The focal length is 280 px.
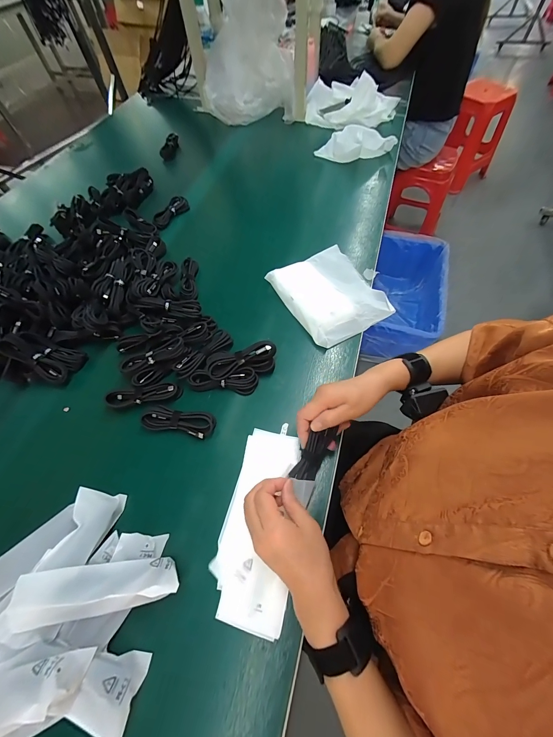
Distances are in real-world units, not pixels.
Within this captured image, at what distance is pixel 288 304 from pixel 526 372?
373 mm

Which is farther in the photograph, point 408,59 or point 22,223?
point 22,223

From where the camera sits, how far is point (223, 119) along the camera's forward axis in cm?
94.1

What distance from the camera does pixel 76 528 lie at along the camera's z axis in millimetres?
341

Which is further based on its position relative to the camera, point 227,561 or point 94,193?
point 94,193

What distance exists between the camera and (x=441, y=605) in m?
0.187

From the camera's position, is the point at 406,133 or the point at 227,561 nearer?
the point at 227,561

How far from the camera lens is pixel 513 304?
5.693 feet

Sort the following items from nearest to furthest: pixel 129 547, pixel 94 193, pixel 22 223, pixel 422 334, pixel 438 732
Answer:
pixel 438 732
pixel 129 547
pixel 94 193
pixel 422 334
pixel 22 223

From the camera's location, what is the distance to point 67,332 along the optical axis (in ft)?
1.683

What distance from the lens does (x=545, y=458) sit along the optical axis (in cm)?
18.4

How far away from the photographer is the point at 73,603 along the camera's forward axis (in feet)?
0.908

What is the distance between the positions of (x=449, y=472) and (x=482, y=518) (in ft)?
0.165

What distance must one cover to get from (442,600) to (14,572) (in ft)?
1.485

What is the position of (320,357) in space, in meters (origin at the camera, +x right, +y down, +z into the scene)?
(0.080, -0.018, 0.475)

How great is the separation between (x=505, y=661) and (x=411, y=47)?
5.430ft

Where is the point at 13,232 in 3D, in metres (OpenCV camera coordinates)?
(-1.670, -0.862, 1.856)

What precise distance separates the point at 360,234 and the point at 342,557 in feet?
2.041

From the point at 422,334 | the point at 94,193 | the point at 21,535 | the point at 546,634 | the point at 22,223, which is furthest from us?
the point at 22,223

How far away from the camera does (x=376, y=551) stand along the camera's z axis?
246 millimetres

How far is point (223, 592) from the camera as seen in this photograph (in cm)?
31.4

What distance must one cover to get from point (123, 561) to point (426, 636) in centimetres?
30.7

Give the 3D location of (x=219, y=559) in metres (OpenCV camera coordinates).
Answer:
(-0.066, 0.233, 0.331)
